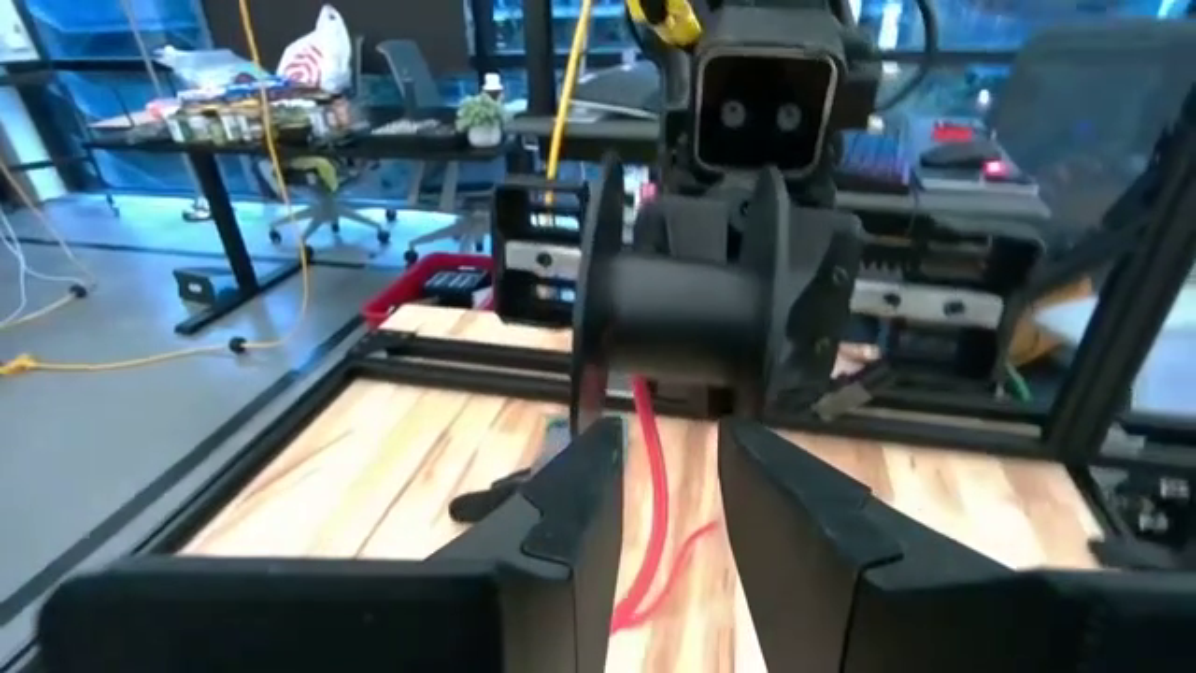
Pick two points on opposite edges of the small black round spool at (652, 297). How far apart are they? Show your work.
Real span ≈ 4.4 cm
Opposite edges: (575, 292), (773, 307)
Span in the image = √((773 − 575)² + (307 − 292)²) = 199 px
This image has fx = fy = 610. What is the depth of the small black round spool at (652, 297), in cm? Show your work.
Distance from the camera = focal length × real span ÷ span in the image = 610 × 4.4 ÷ 199 = 13.5 cm
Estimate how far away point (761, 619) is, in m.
0.085
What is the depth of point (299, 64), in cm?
289.0
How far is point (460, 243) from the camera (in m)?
2.932
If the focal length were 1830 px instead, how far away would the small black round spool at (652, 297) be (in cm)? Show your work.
Distance from the camera = focal length × real span ÷ span in the image = 1830 × 4.4 ÷ 199 = 40.5 cm
